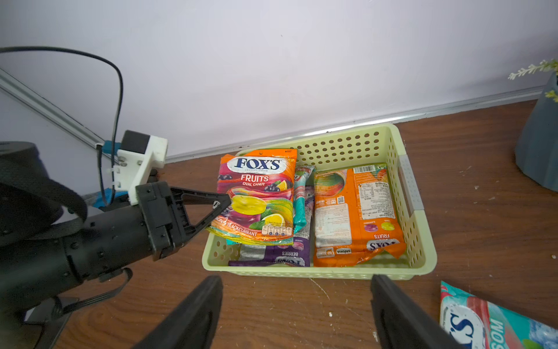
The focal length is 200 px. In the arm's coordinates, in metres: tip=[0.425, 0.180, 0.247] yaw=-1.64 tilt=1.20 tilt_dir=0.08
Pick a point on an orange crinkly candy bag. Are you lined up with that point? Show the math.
Orange crinkly candy bag: at (256, 193)
Where the gripper would land if lowered vertically: (344, 331)
Gap right in the picture ~ -0.095 m
Gap up in the picture ~ 0.158 m
Picture right, in the arm's axes = (cos(yaw), sin(yaw)) = (cos(-1.64), sin(-1.64)) = (-0.069, -0.998)
Picture up, in the arm's axes = (-sin(yaw), cos(yaw)) = (0.998, -0.069)
Move = gap right * picture right + gap up * picture up = -0.095 * (-0.069, -0.998) + 0.158 * (0.998, -0.069) = (0.164, 0.084) m
Target = tip + move = (0.425, 0.180) + (0.164, 0.084) = (0.589, 0.264) m
Distance to move = sqrt(0.164**2 + 0.084**2) = 0.184 m
Lined up (within 0.02 m)? 0.184 >= 0.02, so no
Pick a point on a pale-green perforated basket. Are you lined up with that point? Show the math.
Pale-green perforated basket: at (302, 272)
Where the gripper would land if lowered vertically: (344, 331)
Gap right in the picture ~ -0.034 m
Gap up in the picture ~ 0.051 m
Picture right, in the arm's axes = (cos(yaw), sin(yaw)) = (cos(-1.64), sin(-1.64)) = (-0.069, -0.998)
Picture up, in the arm's axes = (-sin(yaw), cos(yaw)) = (0.998, -0.069)
Move = gap right * picture right + gap up * picture up = -0.034 * (-0.069, -0.998) + 0.051 * (0.998, -0.069) = (0.053, 0.030) m
Target = tip + move = (0.425, 0.180) + (0.053, 0.030) = (0.478, 0.210) m
Distance to move = sqrt(0.053**2 + 0.030**2) = 0.061 m
Lined up (within 0.02 m)? 0.061 >= 0.02, so no
